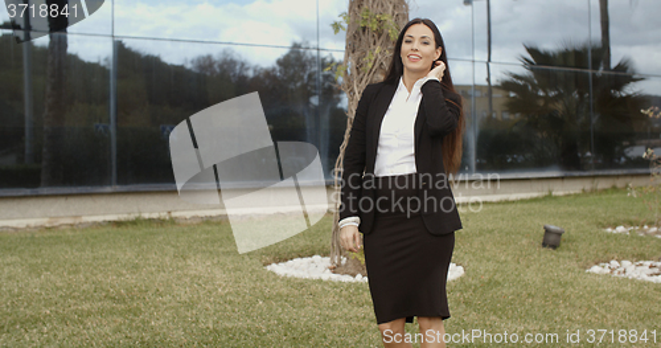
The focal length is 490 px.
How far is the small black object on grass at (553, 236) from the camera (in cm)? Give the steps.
Endpoints: (554, 225), (549, 248)
Actual size ≈ 26.8 cm
Size in the image = √((554 - 549)² + (248 - 225)²) = 24 px
Distance from the camera = focal length × actual size / size in the image = 490 × 26.8 / 24 = 547.2 cm
